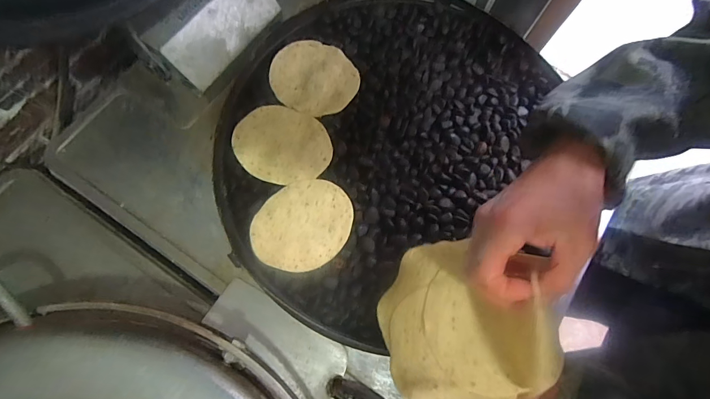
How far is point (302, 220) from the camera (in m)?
0.506
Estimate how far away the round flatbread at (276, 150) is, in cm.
53.7
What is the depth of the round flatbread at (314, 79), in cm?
57.8
